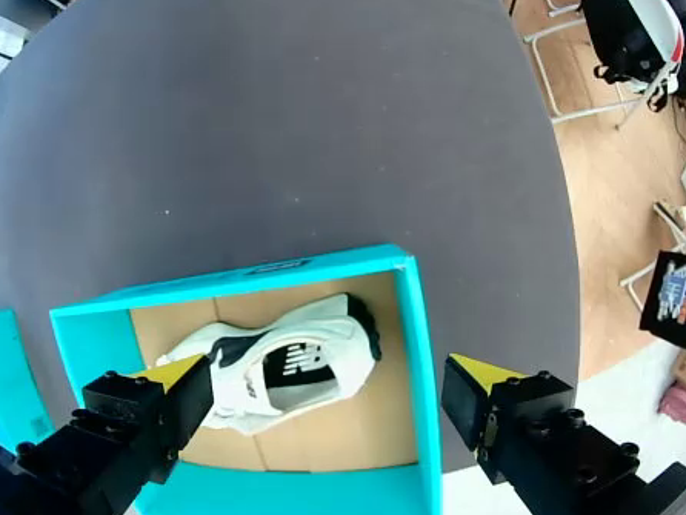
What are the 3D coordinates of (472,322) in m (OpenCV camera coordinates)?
(0.150, 0.076, 0.351)

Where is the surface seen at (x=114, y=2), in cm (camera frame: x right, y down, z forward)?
(-41.9, -46.4, 34.2)

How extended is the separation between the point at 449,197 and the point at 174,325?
368 millimetres

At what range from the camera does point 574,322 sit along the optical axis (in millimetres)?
342

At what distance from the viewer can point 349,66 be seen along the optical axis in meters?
0.33

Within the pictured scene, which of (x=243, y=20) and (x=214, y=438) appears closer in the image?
(x=243, y=20)

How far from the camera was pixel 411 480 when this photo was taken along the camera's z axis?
13.13 inches

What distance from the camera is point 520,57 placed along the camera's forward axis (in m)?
0.32

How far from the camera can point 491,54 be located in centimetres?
31.8

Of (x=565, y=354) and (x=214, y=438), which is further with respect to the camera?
(x=214, y=438)

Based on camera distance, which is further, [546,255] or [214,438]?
[214,438]

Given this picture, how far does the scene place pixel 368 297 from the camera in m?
0.35

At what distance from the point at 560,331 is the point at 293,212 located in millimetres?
367

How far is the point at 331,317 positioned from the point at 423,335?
112mm

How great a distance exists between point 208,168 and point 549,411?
1.283 ft

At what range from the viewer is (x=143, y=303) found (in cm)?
22.8

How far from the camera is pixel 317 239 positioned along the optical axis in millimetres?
355

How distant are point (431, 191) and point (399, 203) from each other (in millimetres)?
39

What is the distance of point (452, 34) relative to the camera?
0.32 meters

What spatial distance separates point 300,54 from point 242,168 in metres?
0.16

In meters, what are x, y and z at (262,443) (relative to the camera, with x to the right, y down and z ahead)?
(-0.105, 0.253, 0.379)
